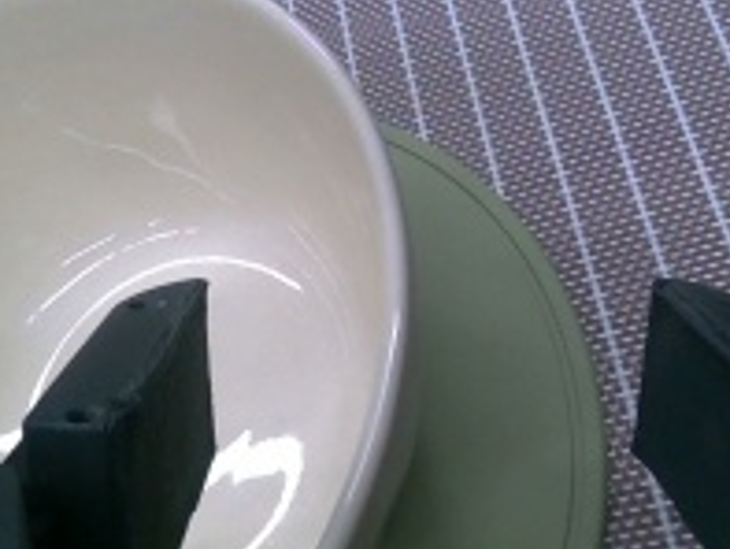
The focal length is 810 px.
Is the surface at [461, 491] farther from the camera than the surface at [179, 421], or is it the other way around?
1: the surface at [179, 421]
2: the surface at [461, 491]

2

Work out how far the surface at [179, 421] is from the surface at [453, 361].
1: 7.7 cm
2: 3.6 cm

1

Which one is less deep in the scene, the surface at [164, 24] or the surface at [294, 376]?
1: the surface at [294, 376]
2: the surface at [164, 24]

2

How far off is the surface at [453, 361] from whoever took this picture?
1: 15.4 cm
2: 7.7 cm

1

